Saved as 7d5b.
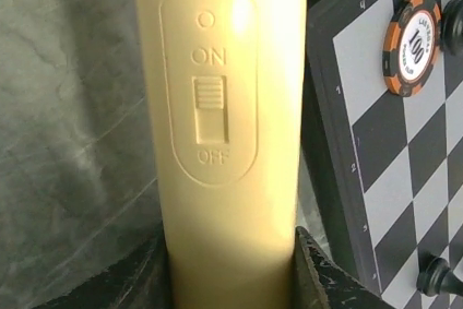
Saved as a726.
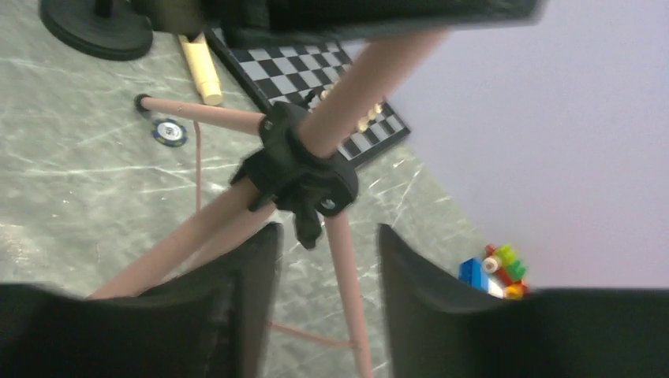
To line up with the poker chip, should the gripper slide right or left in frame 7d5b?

right

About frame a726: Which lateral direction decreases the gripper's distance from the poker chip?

left

